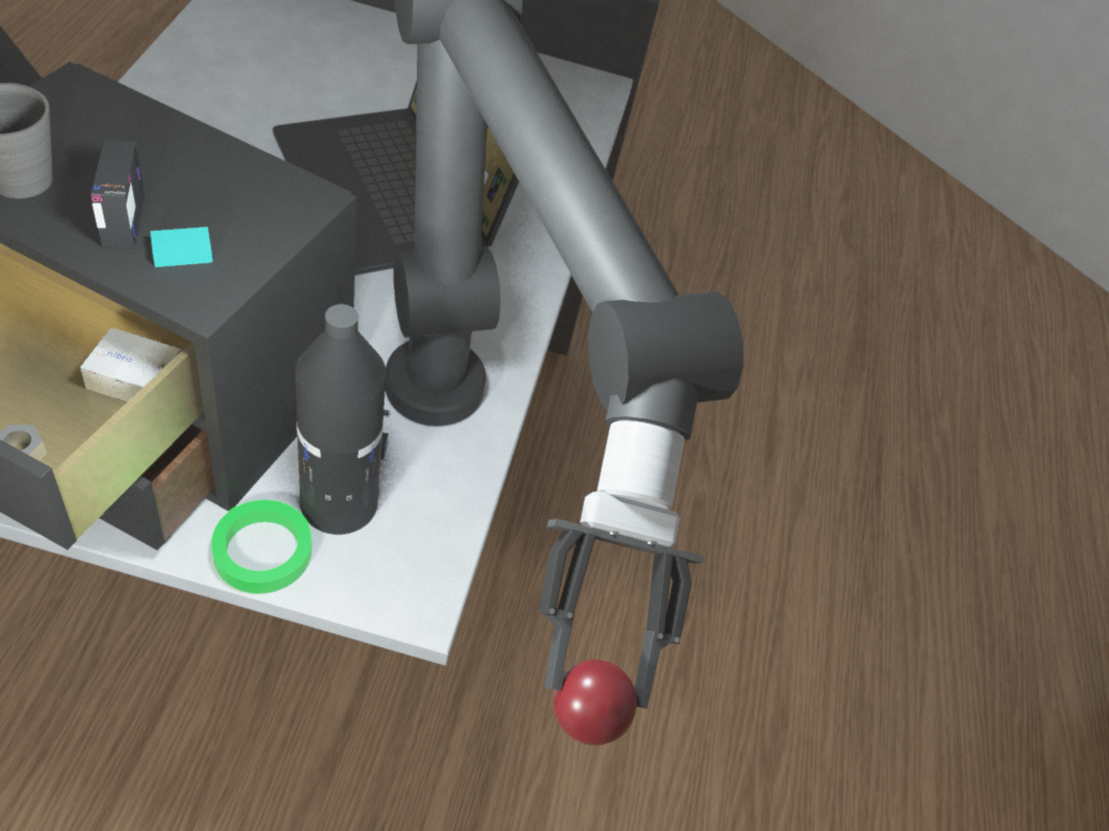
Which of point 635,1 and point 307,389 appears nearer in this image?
point 307,389

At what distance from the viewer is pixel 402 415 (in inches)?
51.65

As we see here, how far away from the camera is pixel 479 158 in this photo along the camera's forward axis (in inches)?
43.08

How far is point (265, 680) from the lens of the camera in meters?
1.83

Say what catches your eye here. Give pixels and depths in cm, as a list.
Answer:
- ball [595, 702]: 81.3 cm

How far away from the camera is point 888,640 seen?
208.7cm

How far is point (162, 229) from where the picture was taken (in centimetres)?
104.2

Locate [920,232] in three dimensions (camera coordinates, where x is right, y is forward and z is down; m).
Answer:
(1.014, 2.929, -0.508)

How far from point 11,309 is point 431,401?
46.6 centimetres

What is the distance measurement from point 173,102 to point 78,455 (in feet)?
2.90

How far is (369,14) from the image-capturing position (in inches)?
72.78

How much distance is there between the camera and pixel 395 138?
64.02 inches

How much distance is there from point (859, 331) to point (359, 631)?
1.84 metres

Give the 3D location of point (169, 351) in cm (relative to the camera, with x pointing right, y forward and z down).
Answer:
(-39.0, 107.3, -6.5)

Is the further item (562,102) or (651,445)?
(562,102)

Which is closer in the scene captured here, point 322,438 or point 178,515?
point 322,438

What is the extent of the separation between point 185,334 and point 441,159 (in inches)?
12.18

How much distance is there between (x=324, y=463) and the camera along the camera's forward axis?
3.571 ft
